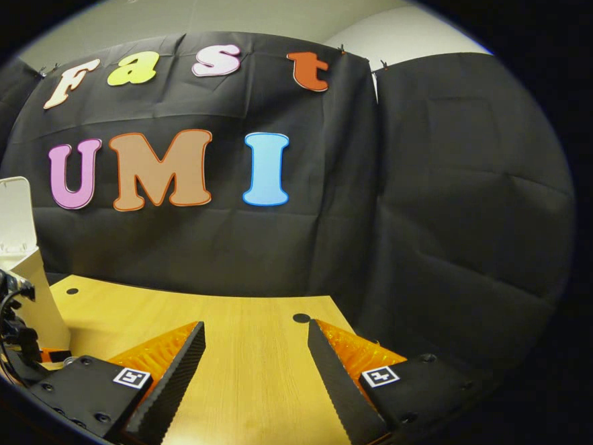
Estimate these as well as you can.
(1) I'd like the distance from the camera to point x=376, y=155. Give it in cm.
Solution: It's roughly 87.4 cm from the lens.
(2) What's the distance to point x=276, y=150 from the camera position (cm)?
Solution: About 72.9 cm from the camera.
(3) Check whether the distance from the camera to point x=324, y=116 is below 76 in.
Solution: yes
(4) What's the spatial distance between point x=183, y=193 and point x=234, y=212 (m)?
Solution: I'd say 0.185 m.
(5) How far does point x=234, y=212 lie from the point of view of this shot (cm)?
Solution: The depth is 71.4 cm.
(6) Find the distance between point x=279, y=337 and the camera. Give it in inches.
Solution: 19.4 in.
